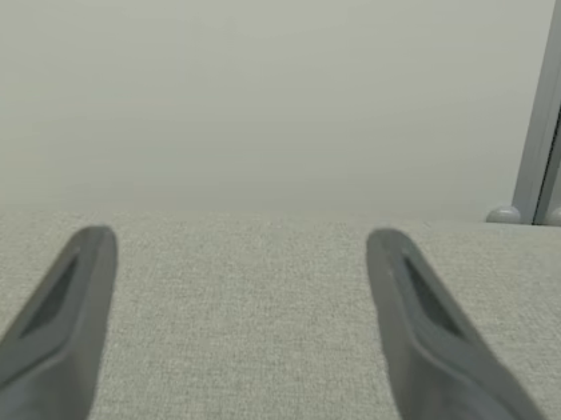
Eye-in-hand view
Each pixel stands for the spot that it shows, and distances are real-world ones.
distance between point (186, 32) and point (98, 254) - 66.0 cm.
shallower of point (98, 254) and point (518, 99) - Point (98, 254).
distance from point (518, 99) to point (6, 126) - 60.1 cm.
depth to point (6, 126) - 78.3 cm.
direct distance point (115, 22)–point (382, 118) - 31.8 cm.
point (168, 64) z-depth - 73.4 cm.
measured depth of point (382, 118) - 74.4 cm.
